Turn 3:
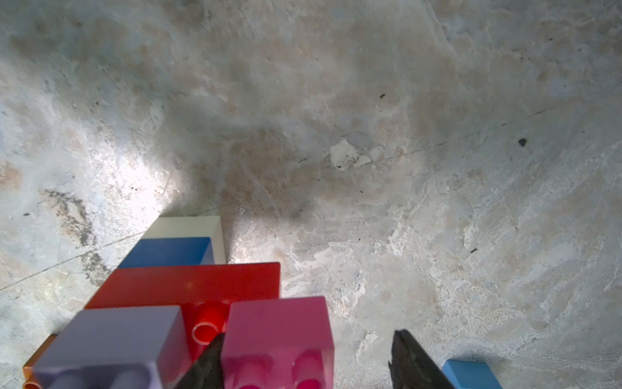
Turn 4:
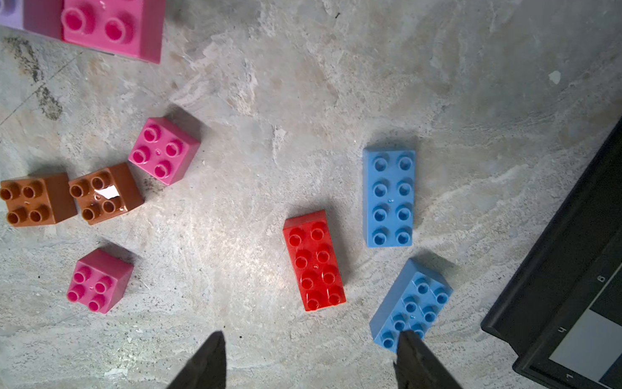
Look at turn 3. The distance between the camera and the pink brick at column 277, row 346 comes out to 8.0 cm.
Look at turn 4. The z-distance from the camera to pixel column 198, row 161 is 20.4 cm.
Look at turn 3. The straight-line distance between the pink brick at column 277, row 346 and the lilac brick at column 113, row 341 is 4.9 cm.
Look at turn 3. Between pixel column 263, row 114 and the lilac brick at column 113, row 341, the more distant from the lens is pixel column 263, row 114.
